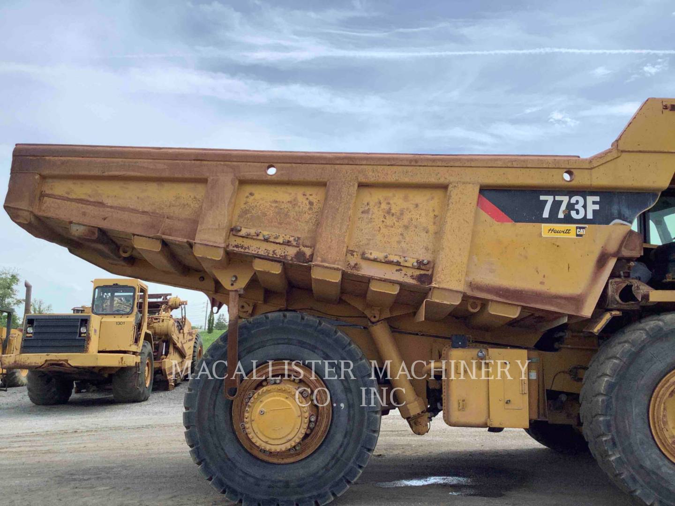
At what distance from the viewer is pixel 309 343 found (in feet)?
15.1

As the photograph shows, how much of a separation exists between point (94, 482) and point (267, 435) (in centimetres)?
190

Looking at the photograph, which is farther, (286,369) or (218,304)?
(218,304)

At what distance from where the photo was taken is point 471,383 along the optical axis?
463 centimetres

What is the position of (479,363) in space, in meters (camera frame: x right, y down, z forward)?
(1.12, 0.87, 4.68)

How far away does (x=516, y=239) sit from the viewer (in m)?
4.46

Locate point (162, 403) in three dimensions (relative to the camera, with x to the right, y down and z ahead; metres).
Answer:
(-3.87, 3.34, 13.16)

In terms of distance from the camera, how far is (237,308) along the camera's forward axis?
4.66 m

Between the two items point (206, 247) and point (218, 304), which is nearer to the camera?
point (206, 247)

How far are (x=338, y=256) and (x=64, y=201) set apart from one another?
216 cm

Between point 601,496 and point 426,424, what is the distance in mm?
1601

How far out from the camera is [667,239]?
4938 mm

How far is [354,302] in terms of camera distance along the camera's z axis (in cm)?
496

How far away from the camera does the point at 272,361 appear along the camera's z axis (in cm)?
457

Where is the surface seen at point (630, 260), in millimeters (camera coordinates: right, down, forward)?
(2223, 55, 4512)

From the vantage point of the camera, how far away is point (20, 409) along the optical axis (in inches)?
492

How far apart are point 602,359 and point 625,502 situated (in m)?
1.34

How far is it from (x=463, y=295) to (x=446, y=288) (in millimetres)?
172

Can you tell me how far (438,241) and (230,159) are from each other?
5.59 ft

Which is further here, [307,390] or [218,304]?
[218,304]

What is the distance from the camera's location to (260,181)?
4.57m
